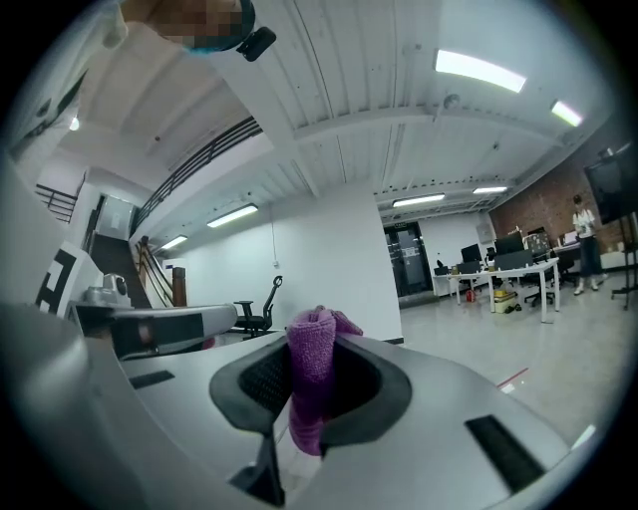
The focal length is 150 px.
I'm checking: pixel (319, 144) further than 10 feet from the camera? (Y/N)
N
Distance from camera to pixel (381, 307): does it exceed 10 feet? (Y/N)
N
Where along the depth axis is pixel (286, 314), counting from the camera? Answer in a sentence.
That's 8.1 feet.
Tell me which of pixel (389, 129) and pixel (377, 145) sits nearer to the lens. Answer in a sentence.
Pixel (389, 129) is closer.
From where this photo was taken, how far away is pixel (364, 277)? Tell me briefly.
Looks like 7.3 feet.
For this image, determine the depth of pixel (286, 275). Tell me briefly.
8.4 feet, roughly.
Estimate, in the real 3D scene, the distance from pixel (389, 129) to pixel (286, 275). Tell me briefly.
About 8.7 feet, straight-line.
